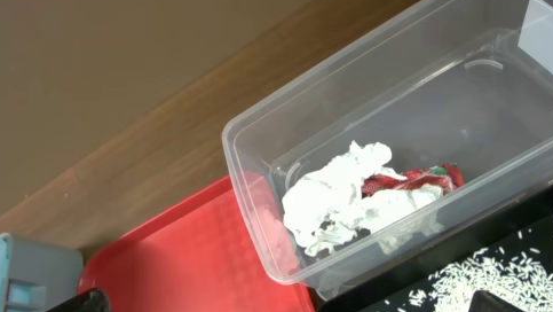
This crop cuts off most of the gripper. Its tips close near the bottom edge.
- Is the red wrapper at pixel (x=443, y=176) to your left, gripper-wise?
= Nope
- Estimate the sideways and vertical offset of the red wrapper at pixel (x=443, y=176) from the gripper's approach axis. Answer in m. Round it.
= 0.14 to the right; 0.08 down
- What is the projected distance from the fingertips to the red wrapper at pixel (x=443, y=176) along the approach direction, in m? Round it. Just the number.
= 0.24
